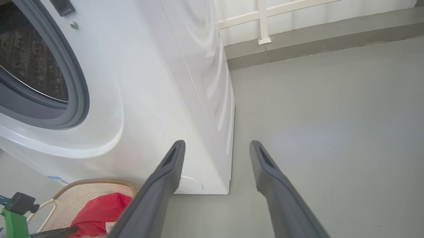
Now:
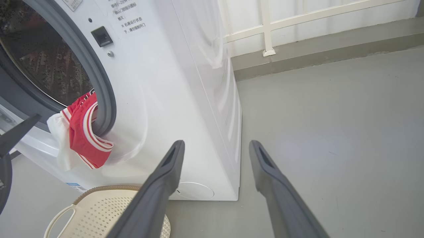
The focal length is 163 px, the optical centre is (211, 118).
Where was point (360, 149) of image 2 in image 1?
[357, 141]
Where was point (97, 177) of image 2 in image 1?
[77, 170]
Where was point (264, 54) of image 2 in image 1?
[259, 42]
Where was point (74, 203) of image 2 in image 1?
[54, 197]
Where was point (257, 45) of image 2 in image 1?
[252, 33]
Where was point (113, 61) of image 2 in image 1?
[78, 34]
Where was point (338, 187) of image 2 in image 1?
[333, 180]
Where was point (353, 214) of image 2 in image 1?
[349, 209]
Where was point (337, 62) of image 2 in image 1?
[334, 51]
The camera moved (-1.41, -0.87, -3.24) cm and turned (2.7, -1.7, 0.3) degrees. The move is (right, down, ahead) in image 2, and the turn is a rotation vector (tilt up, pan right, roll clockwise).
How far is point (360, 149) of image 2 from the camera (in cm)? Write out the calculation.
In image 1: (357, 141)
Lens distortion: too large to triangulate
Depth by eye ≈ 44.2 cm
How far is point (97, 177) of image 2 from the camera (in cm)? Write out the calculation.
In image 1: (77, 170)
Lens distortion: too large to triangulate
Depth by eye ≈ 45.6 cm
